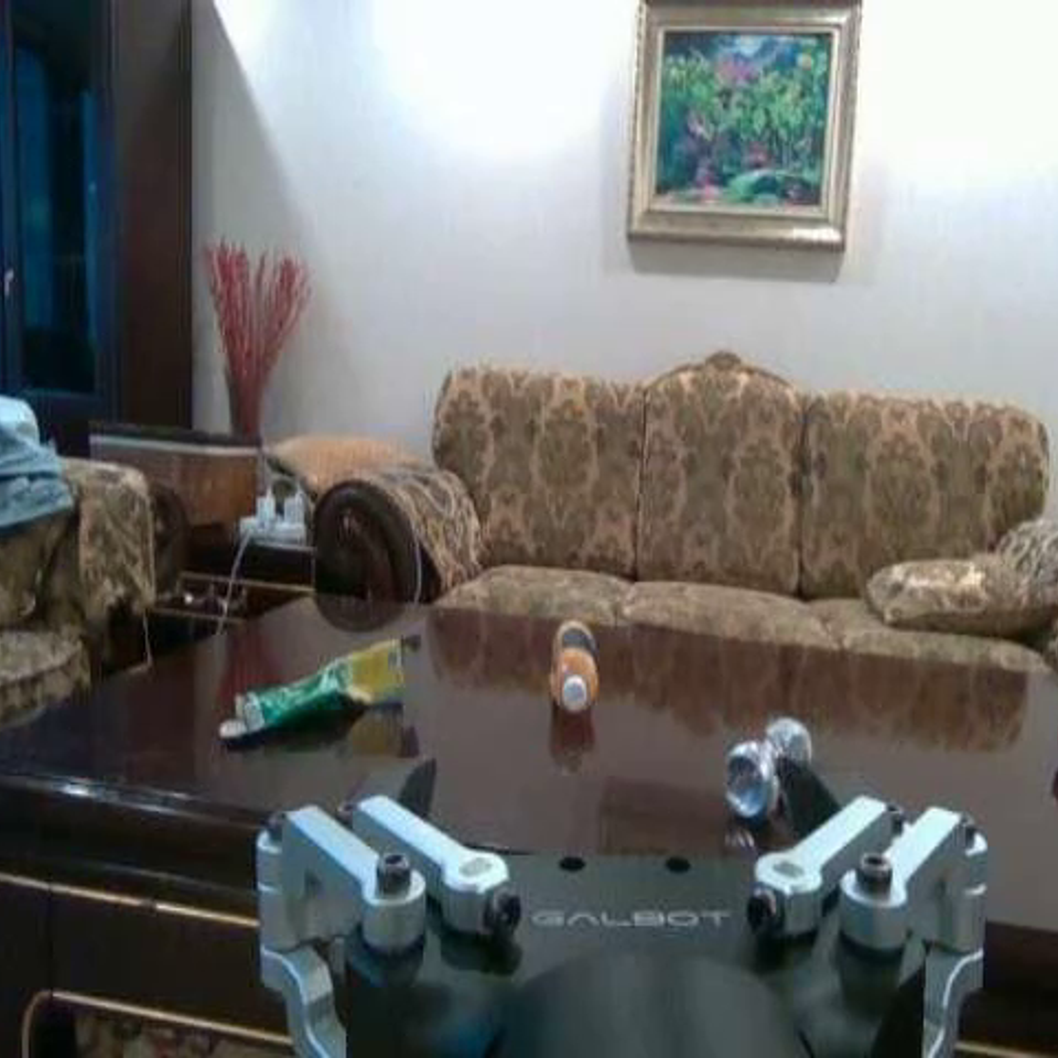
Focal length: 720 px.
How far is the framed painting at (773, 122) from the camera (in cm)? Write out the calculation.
True size ≈ 76.7 cm
Endpoints: (635, 116), (851, 126)
Size in pixels = √((851 − 635)² + (126 − 116)²) = 216 px
Depth = focal length × true size ÷ size in pixels = 720 × 76.7 ÷ 216 = 255.7 cm
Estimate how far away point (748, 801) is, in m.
0.705
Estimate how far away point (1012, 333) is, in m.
2.506
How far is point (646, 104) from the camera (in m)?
2.619
